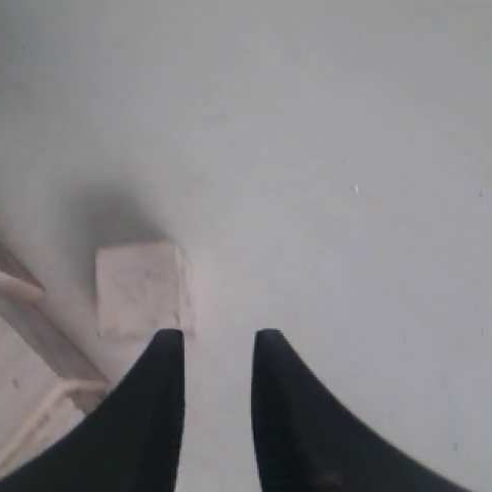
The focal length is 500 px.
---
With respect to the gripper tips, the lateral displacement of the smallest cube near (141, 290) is 3.2 centimeters to the left.
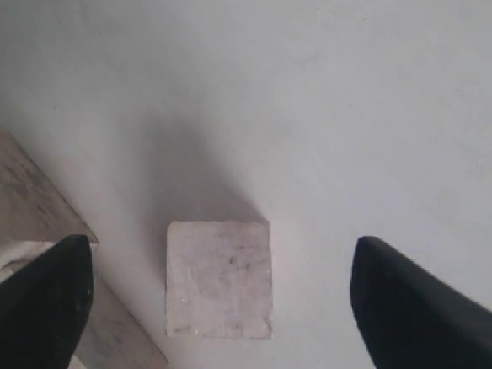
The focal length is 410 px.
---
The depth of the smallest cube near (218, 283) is 14.6 centimeters.
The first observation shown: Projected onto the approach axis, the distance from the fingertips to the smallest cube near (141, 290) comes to 10.4 centimeters.
